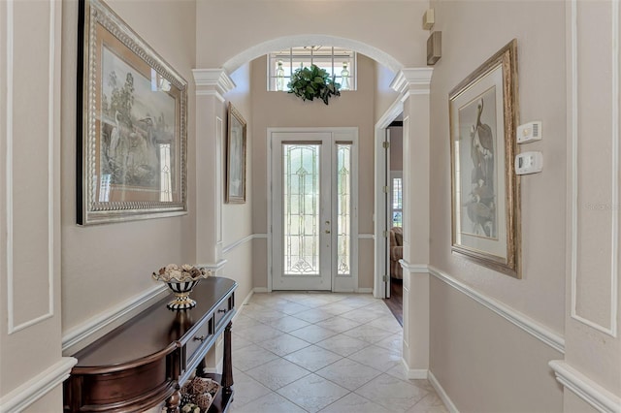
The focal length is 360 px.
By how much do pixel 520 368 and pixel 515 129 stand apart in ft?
3.17

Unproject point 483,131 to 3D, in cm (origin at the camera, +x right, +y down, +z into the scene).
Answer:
(83, -36, 171)

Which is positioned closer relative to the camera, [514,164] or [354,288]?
[514,164]

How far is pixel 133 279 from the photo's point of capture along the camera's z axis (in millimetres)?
1693

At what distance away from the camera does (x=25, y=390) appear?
0.89 m

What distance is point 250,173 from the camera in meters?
4.88

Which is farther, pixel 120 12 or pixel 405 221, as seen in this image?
pixel 405 221

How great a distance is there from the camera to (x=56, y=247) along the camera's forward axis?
3.39ft

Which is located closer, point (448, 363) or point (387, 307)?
point (448, 363)

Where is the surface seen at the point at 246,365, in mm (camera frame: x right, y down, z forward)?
(-497, 1249, 2795)

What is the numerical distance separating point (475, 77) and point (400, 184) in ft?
19.5

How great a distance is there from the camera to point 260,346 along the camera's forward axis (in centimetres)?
317

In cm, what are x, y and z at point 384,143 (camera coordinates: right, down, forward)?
(97, -82, 466)

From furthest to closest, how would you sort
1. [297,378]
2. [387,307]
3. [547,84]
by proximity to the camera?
[387,307] → [297,378] → [547,84]

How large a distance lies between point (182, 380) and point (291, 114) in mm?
4034

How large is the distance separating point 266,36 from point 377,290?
133 inches

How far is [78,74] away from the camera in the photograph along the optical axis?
50.5 inches

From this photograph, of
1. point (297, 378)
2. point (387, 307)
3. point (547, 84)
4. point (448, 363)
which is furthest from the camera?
point (387, 307)

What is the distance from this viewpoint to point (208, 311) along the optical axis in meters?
1.69

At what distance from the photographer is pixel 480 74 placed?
1.73 m

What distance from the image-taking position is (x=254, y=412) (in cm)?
220

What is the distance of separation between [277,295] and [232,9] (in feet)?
11.4

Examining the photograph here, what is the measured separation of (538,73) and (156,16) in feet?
6.12
